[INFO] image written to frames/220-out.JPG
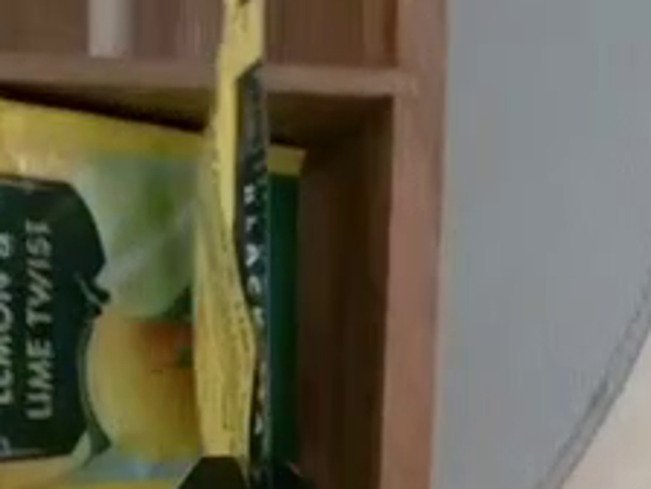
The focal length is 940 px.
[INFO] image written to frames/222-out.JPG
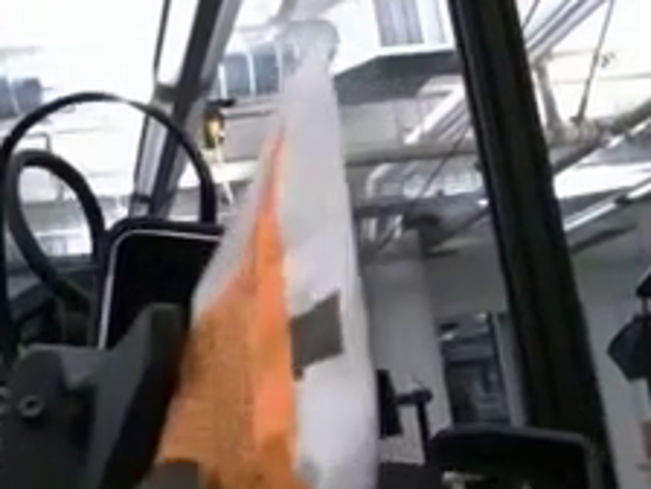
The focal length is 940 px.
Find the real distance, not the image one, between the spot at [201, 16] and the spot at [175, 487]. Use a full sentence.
As the crow flies, the spot at [201, 16] to the spot at [175, 487] is 263.4 centimeters.
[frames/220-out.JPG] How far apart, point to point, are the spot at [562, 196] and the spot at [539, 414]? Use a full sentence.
The direct distance between the spot at [562, 196] and the spot at [539, 414] works out to 4.6 centimeters.
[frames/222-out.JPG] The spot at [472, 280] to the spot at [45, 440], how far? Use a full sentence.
The spot at [472, 280] and the spot at [45, 440] are 512.0 centimeters apart.
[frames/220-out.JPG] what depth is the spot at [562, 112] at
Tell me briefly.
The spot at [562, 112] sits 21.3 centimeters from the camera.
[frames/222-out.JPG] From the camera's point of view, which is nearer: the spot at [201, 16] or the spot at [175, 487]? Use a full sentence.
Of the spot at [201, 16] and the spot at [175, 487], the lower depth value goes to the spot at [175, 487].
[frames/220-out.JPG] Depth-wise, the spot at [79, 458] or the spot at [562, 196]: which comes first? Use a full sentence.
From the camera's viewpoint, the closer of the spot at [79, 458] and the spot at [562, 196] is the spot at [79, 458].
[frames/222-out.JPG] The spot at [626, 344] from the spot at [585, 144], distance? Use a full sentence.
The segment joining the spot at [626, 344] and the spot at [585, 144] has a length of 110.9 centimeters.
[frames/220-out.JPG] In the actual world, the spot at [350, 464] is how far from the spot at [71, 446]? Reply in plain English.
Straight-line distance, the spot at [350, 464] to the spot at [71, 446]: 4.6 centimeters.
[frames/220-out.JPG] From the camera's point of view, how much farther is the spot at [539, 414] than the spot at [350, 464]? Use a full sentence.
The depth of the spot at [539, 414] minus the depth of the spot at [350, 464] comes out to 5.3 centimeters.
